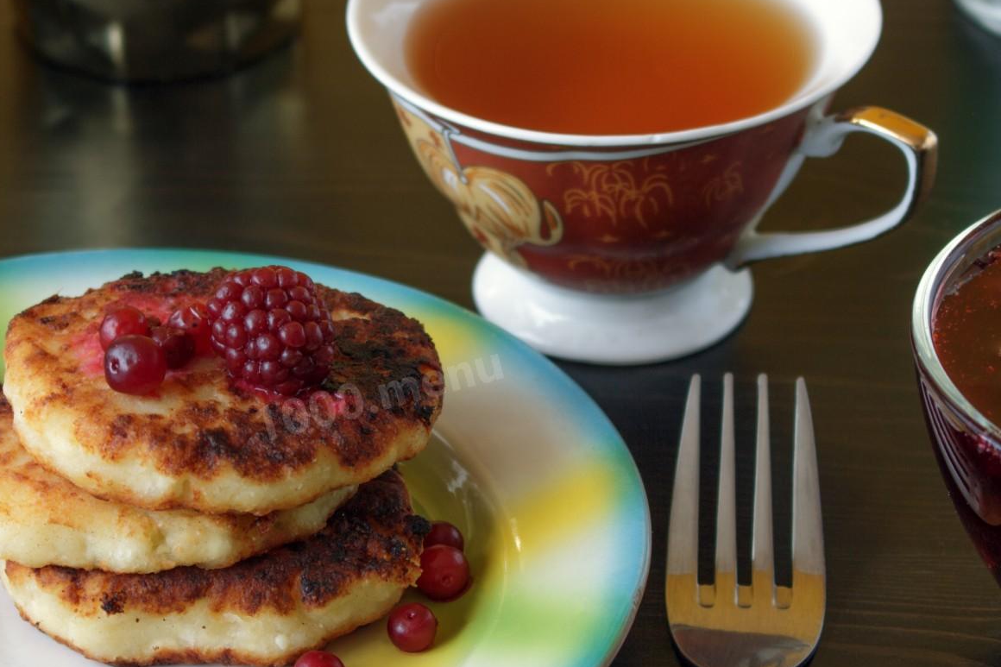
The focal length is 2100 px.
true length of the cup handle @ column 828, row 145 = 0.042 m
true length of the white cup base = 0.050 m
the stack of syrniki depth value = 0.313 m
